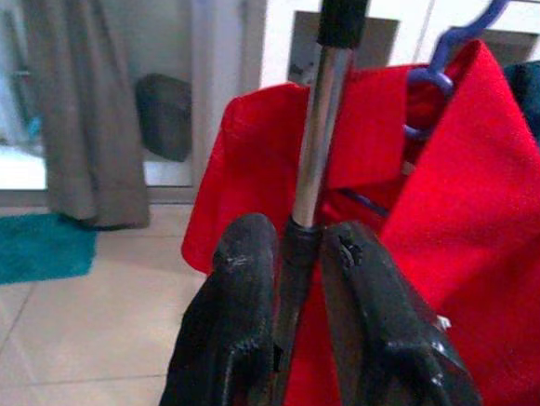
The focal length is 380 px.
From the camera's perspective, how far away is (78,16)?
0.915 m

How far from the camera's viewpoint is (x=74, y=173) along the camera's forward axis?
1.090 meters

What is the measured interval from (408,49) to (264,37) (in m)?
0.367

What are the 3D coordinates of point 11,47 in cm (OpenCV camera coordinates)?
(-74.0, -44.6, 107.5)

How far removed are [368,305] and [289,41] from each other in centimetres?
88.5

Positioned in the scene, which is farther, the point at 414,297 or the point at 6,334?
the point at 6,334

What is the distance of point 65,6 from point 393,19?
2.566 ft

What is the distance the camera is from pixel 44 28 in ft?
2.953

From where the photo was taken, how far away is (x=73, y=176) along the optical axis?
109.2 centimetres

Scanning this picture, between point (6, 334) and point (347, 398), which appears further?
point (6, 334)

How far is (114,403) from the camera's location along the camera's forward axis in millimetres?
835

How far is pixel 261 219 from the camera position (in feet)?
0.289

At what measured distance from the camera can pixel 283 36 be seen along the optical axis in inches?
33.72

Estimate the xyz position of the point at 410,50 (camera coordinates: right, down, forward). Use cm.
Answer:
(34.9, -37.8, 93.8)

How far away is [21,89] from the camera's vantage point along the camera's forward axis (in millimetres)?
1137

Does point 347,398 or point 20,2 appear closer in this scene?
point 347,398

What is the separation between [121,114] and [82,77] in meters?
0.131
